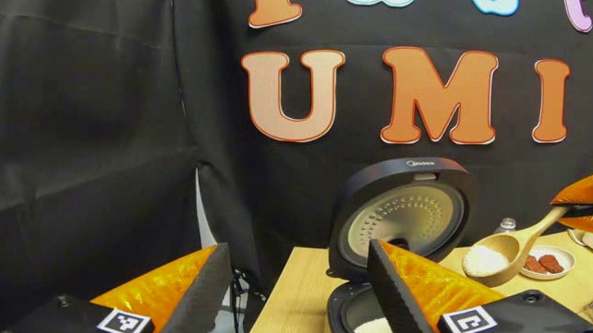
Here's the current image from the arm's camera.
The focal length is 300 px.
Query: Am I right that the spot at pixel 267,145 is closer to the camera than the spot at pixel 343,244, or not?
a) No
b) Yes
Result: a
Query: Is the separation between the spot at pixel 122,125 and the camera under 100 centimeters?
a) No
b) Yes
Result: b
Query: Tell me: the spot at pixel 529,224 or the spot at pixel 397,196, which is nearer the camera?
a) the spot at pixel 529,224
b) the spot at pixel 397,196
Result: b
